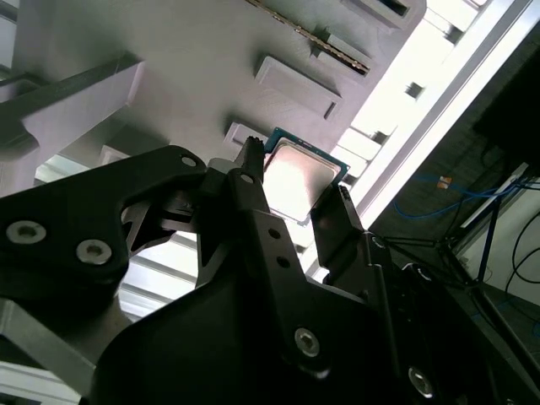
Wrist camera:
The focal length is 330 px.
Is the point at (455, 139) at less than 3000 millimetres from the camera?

Yes.

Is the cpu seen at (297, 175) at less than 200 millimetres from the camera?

Yes.

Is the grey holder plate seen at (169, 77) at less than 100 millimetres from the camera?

No.

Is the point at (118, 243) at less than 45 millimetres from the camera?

No.

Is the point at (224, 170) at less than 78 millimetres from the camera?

No.

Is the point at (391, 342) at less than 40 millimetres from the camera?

No.

